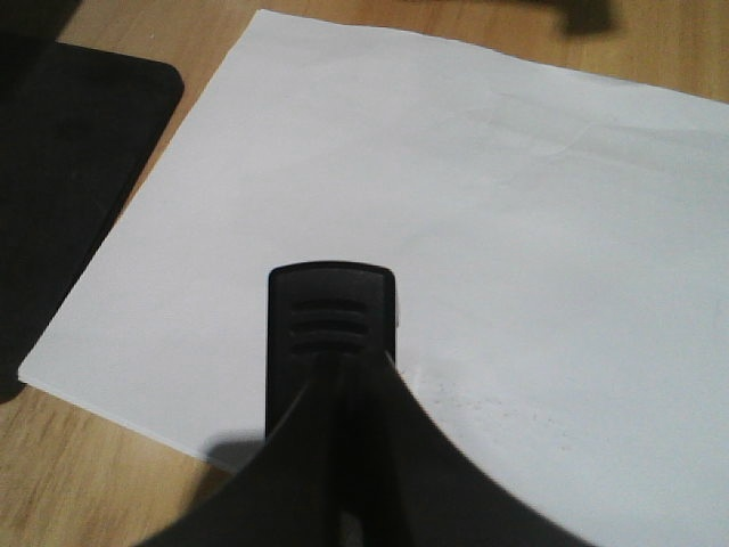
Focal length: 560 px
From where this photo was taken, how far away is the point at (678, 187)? The point at (678, 187) sits about 23.9 cm away.
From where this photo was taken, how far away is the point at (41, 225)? Around 24.8 cm.
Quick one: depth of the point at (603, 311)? It's 21.8 cm away.
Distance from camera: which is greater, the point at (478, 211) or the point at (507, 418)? It would be the point at (478, 211).
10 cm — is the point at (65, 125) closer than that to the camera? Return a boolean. false
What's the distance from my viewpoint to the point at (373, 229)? Estimated at 24.8 cm.
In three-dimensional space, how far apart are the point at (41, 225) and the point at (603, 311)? The distance is about 23.8 cm.
